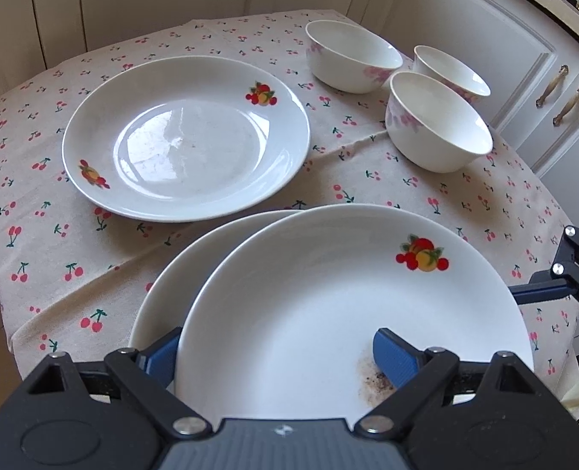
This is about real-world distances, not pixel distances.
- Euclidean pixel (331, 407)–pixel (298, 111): 203 millimetres
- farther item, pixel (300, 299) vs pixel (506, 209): Pixel (506, 209)
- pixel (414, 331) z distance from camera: 161 millimetres
